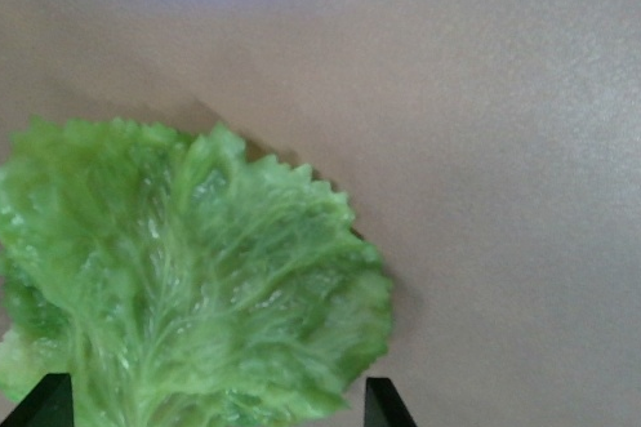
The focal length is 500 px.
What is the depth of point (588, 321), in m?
0.138
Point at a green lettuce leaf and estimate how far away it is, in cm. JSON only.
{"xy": [205, 293], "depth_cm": 13.2}
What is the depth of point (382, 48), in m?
0.118
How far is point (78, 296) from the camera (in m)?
0.130
